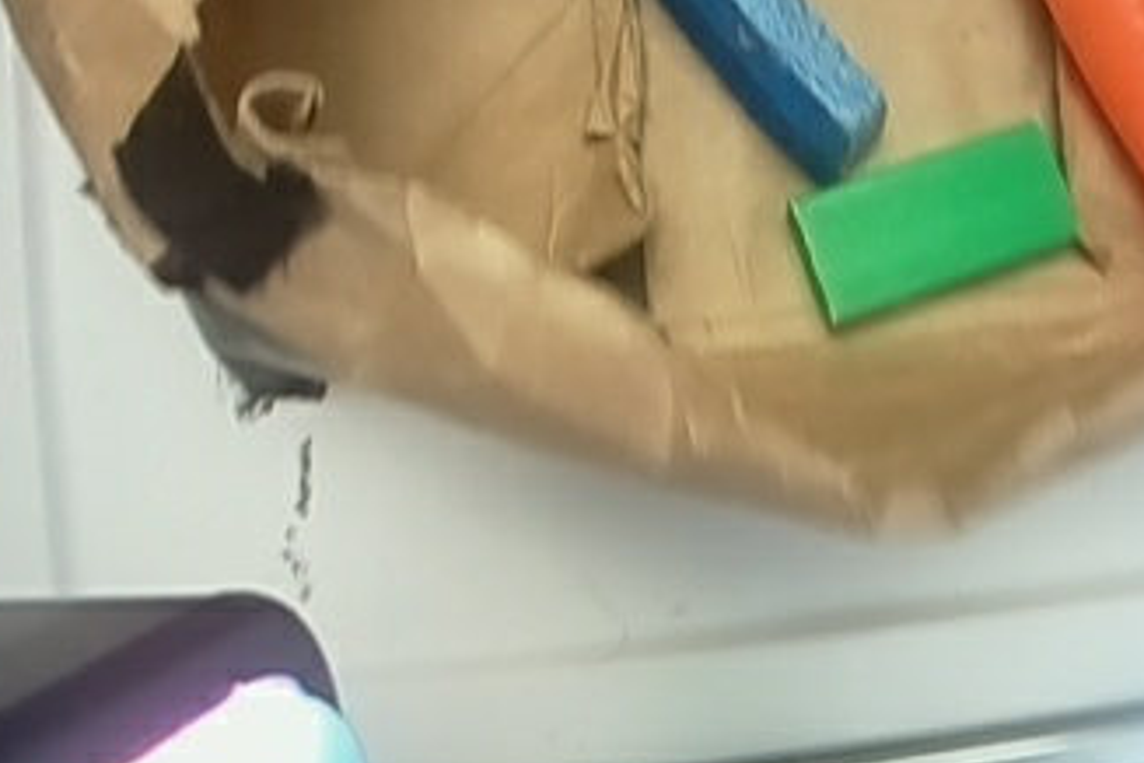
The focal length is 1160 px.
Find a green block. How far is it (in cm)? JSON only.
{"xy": [921, 229], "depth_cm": 25.7}
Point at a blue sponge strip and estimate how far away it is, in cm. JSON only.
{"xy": [781, 64], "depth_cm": 24.6}
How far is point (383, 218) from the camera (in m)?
0.144
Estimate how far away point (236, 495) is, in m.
0.262
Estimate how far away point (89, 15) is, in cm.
15.2
